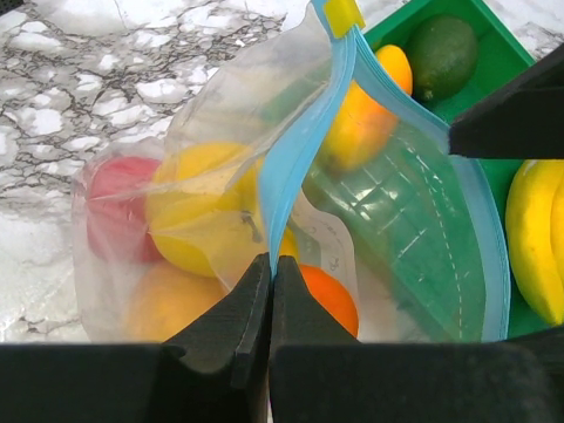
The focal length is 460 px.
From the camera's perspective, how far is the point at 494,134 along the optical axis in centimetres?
15.9

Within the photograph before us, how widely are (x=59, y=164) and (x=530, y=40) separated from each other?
0.49 metres

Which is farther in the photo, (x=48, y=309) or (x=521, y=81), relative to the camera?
(x=48, y=309)

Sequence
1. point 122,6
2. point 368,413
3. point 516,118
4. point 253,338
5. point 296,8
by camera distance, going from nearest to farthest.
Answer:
point 368,413, point 253,338, point 516,118, point 122,6, point 296,8

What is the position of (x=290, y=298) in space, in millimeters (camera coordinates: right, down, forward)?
(2, 19, 103)

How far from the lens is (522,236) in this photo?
0.40 metres

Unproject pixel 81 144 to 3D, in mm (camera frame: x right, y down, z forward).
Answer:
(-153, -51, 354)

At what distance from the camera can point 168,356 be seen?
0.04 meters

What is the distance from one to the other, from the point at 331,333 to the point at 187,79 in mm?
344

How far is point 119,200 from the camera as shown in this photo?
13.08 inches

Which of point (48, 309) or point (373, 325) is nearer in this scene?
point (48, 309)

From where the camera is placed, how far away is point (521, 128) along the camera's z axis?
15.4 cm

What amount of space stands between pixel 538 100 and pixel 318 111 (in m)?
0.07

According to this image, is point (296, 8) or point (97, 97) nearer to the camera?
point (97, 97)

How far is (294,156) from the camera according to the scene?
130 mm

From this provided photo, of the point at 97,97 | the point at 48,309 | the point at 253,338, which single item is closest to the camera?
the point at 253,338

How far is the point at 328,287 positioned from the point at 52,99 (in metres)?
0.26

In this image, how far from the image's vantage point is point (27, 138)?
0.35m

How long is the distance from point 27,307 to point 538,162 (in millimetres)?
429

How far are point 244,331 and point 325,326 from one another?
1.5 centimetres

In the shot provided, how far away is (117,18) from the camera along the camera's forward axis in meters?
0.39

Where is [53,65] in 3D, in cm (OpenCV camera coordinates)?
(-18.0, -11.5, 36.3)

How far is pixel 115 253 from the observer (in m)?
0.34
